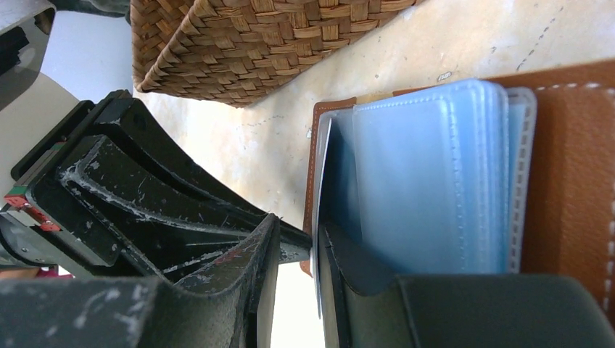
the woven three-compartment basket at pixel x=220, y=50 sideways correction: Left: 0.040 meters
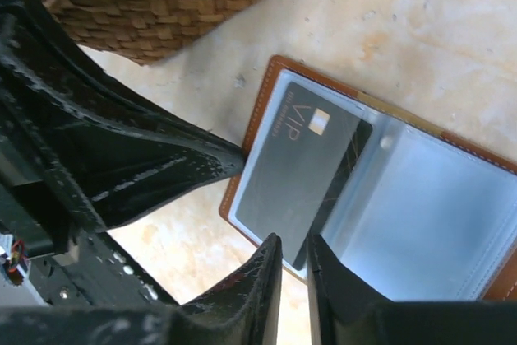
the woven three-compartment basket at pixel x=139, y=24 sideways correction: Left: 0.089 meters
